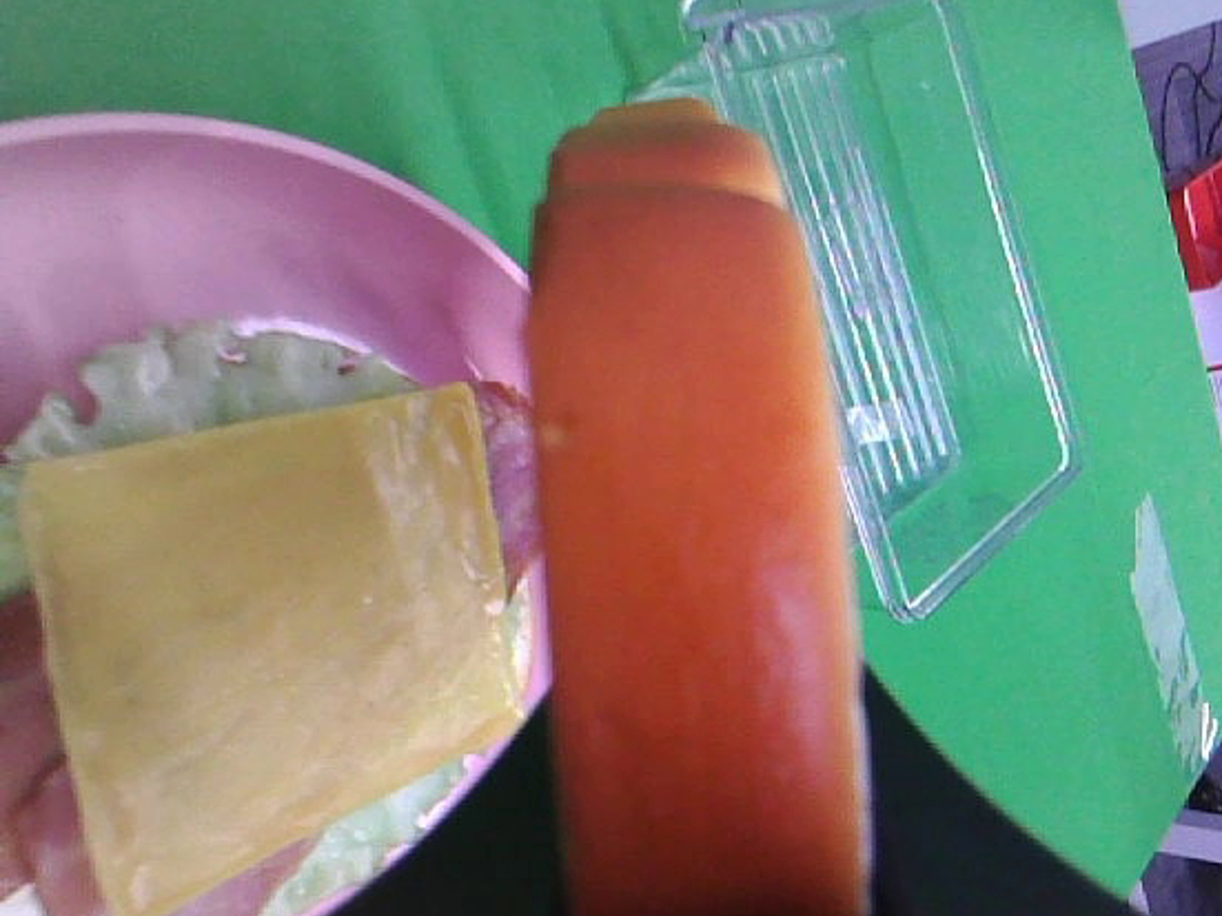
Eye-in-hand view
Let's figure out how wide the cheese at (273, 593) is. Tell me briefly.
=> Something like 85 mm.
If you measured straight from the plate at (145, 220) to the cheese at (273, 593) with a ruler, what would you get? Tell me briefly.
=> Estimated: 80 mm.
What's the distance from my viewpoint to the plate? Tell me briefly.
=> The depth is 222 mm.
